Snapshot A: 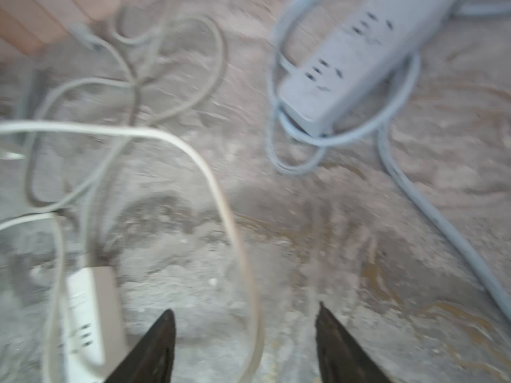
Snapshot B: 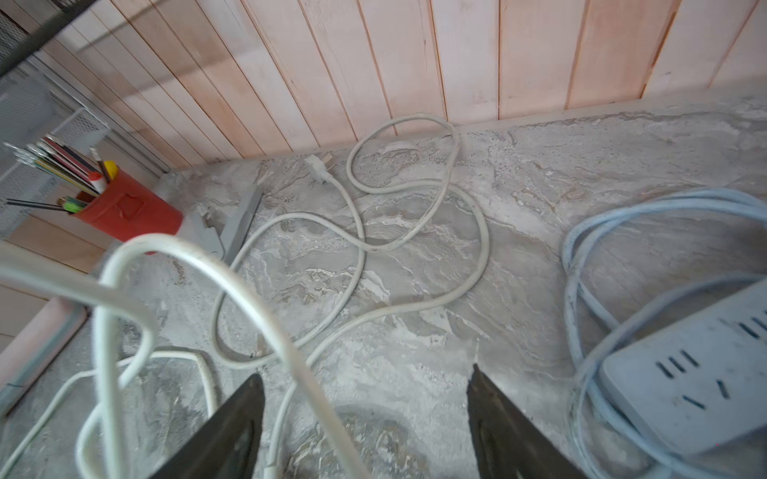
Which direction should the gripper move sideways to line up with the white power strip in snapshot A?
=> left
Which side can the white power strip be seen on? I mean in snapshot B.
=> right
